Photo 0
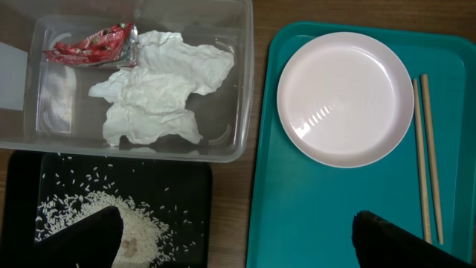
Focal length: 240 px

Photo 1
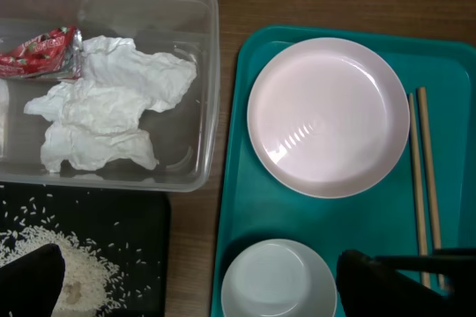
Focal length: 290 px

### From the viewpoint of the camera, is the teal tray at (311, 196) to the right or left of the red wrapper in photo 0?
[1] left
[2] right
2

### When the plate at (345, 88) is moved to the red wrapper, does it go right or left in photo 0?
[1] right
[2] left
2

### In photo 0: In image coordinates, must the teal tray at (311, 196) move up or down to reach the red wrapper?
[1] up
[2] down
1

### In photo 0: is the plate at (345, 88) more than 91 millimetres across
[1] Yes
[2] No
1

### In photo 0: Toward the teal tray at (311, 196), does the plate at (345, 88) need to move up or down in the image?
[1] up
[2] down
2

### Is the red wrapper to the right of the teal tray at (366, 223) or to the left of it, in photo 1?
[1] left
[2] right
1

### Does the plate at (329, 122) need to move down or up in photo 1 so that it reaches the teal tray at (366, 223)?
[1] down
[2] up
1

